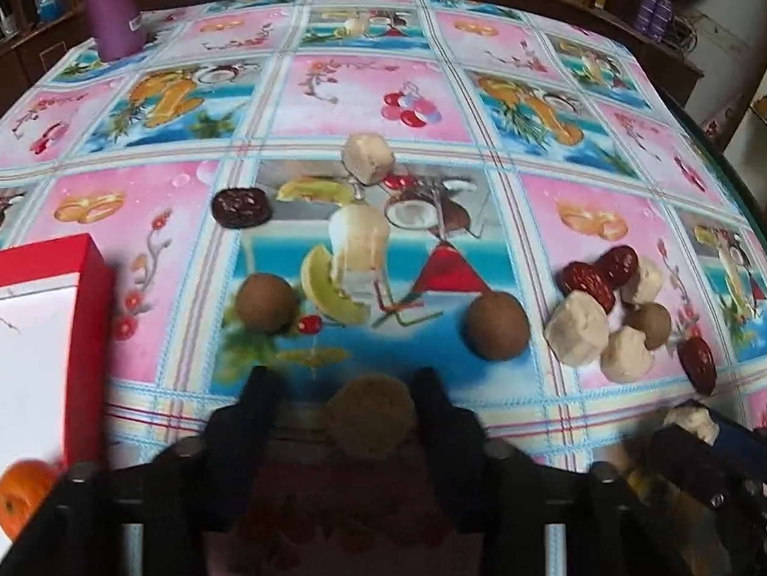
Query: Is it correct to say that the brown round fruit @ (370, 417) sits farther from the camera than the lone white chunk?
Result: no
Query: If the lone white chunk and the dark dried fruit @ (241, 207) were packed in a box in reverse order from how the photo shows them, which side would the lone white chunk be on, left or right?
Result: left
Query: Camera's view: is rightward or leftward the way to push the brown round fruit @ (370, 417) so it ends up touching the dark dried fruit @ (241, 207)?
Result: leftward
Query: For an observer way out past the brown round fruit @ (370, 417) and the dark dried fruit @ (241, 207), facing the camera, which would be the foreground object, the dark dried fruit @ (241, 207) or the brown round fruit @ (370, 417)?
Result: the dark dried fruit
